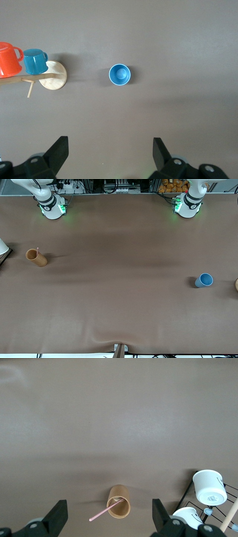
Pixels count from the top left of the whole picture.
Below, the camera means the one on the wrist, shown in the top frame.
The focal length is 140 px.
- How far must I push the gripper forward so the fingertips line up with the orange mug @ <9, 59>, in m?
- 0.219 meters ahead.
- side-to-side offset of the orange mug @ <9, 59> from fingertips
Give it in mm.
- 278 millimeters to the left to line up with the orange mug @ <9, 59>.
